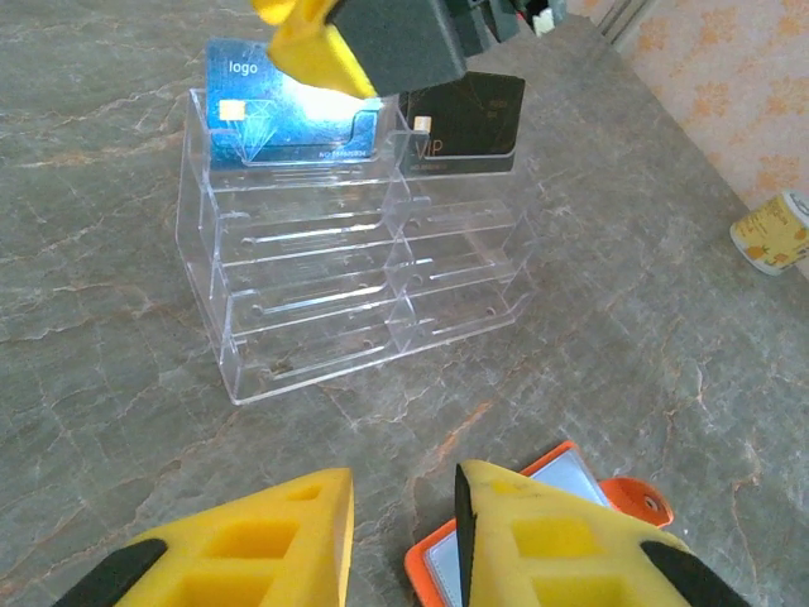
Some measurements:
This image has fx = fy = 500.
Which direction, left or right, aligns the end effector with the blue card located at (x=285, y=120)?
left
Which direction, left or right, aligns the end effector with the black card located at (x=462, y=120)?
right
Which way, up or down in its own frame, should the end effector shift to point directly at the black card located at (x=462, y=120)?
up
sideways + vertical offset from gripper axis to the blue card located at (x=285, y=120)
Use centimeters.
left 5.4 / up 5.0
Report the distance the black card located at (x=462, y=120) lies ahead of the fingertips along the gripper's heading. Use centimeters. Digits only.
22.5
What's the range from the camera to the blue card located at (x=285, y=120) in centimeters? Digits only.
22.1
